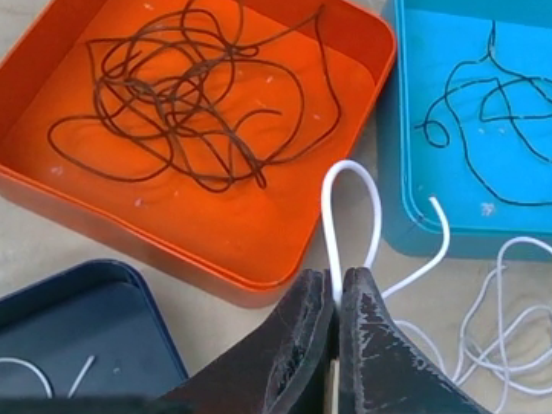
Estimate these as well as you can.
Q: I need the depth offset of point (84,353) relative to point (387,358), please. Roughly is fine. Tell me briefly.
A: Point (84,353) is farther by 28 centimeters.
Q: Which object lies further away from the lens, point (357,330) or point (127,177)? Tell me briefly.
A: Probably point (127,177).
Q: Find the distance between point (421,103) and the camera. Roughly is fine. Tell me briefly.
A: Close to 44 centimeters.
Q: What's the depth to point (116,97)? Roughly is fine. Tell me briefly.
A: Close to 41 centimeters.
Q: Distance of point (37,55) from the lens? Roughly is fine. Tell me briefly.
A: 39 centimeters.
